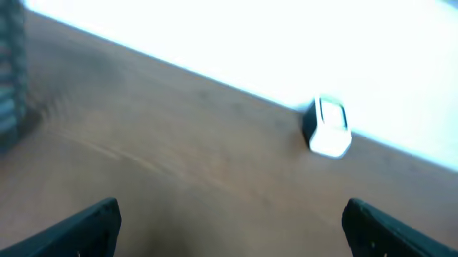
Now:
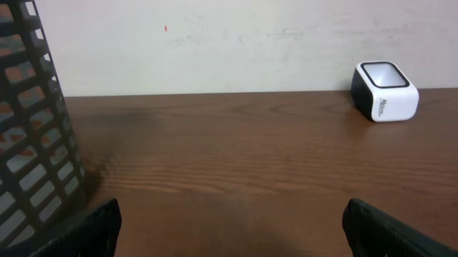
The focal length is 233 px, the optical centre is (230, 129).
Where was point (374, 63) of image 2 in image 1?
[329, 102]
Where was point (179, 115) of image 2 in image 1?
[143, 79]
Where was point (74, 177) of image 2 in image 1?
[13, 116]
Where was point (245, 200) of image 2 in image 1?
[177, 185]
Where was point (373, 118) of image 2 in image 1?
[311, 147]
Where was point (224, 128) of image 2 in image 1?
[182, 109]
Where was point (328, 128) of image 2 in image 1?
[273, 142]
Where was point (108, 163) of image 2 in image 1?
[52, 104]
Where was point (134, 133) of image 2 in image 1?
[90, 82]
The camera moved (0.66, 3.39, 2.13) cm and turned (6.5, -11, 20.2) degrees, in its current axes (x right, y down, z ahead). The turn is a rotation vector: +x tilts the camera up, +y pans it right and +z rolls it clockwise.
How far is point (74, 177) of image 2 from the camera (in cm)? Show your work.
Match in image 1: (13, 116)
Lens distortion: small
With the camera's turn undone = (13, 116) rotated by (-6.5, 11, -20.2) degrees = (93, 201)
Disparity in y = 201 − 177 = 24 px
Pixels from centre = 201 − 129 = 72 px
Depth = (focal length × move down − pixels from centre × move ahead) / disparity = (233 × 3.39 − 72 × 2.13) / 24 = (789.87 − 153.36) / 24 = 636.51 / 24 = 26.5 cm
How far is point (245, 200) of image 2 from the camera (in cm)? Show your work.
Match in image 1: (177, 185)
Lens distortion: small
With the camera's turn undone = (177, 185) rotated by (-6.5, 11, -20.2) degrees = (248, 220)
Disparity in y = 220 − 200 = 20 px
Pixels from centre = 220 − 129 = 91 px
Depth = (focal length × move down − pixels from centre × move ahead) / disparity = (233 × 3.39 − 91 × 2.13) / 20 = (789.87 − 193.83) / 20 = 596.04 / 20 = 29.8 cm
